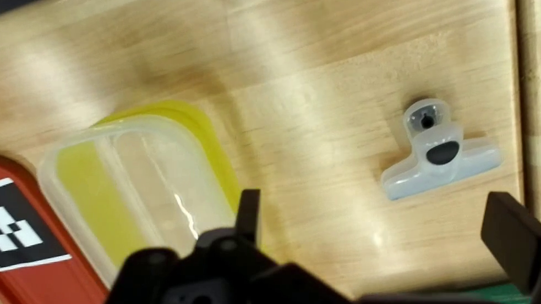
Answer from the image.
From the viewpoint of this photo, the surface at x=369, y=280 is 37.5 centimetres away.
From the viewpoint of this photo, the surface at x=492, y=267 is 34.8 centimetres away.
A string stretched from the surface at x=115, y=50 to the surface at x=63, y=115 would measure 7.5 centimetres.
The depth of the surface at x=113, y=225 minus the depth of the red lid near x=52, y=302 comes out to -9.9 centimetres.
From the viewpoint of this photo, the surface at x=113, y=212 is 34.5 centimetres away.
